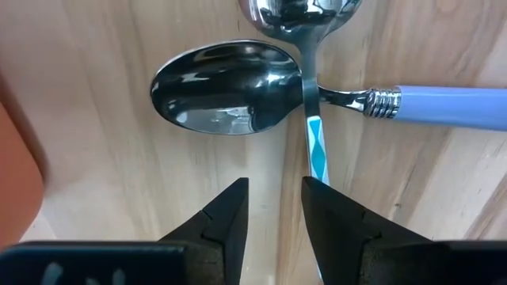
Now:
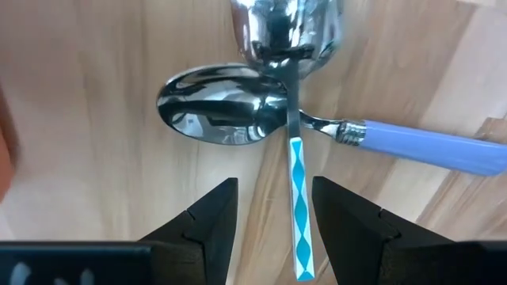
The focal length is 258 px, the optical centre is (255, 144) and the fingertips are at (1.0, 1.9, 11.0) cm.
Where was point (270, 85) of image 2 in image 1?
[279, 60]
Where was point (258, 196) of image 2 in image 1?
[287, 189]
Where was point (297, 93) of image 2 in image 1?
[314, 63]
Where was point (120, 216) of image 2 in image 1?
[150, 219]
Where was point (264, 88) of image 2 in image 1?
[272, 64]
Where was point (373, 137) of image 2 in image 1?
[409, 105]
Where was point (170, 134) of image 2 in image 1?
[180, 129]
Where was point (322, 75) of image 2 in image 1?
[343, 36]
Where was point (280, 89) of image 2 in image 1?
[291, 63]
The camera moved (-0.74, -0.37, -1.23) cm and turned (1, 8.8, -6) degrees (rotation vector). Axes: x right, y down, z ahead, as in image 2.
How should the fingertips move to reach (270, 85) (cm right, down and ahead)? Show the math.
Same point in image 1: (279, 60)
Lens distortion: small
Corrected for the turn = (279, 60) rotated by (-1, -8.8, 6) degrees = (248, 66)
Disparity in x = 248 - 270 = -22 px
Pixels from centre = 248 - 255 = -7 px
Depth = (focal length × move right - pixels from centre × move ahead) / disparity = (258 × (-0.74) - (-7) × (-1.23)) / (-22) = (-190.92 - 8.61) / (-22) = -199.53 / (-22) = 9.1 cm
Right of the camera = (x - centre x) × depth / focal length = (270 - 255) × 9.1 / 258 = 0.5 cm
Down from the camera = (y - centre y) × depth / focal length = (85 - 144) × 9.1 / 258 = -2.1 cm
Offset = (right, down, depth) - fingertips = (0.5, -2.1, 9.1) - (1.0, 1.9, 11.0) = (-0.5, -4.0, -1.9) cm
If I closed now, would that point be between the fingertips? no
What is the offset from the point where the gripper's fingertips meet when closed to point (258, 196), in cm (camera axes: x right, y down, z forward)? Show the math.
Same point in image 1: (287, 189)
Lens distortion: small
Corrected for the turn = (287, 189) rotated by (-1, -8.8, 6) degrees = (242, 194)
Disparity in x = 242 - 258 = -16 px
Pixels from centre = 242 - 255 = -13 px
Depth = (focal length × move right - pixels from centre × move ahead) / disparity = (258 × (-0.74) - (-13) × (-1.23)) / (-16) = (-190.92 - 15.99) / (-16) = -206.91 / (-16) = 12.9 cm
Right of the camera = (x - centre x) × depth / focal length = (258 - 255) × 12.9 / 258 = 0.2 cm
Down from the camera = (y - centre y) × depth / focal length = (196 - 144) × 12.9 / 258 = 2.6 cm
Offset = (right, down, depth) - fingertips = (0.2, 2.6, 12.9) - (1.0, 1.9, 11.0) = (-0.8, 0.7, 1.9) cm
If I closed now, would that point be between the fingertips? no
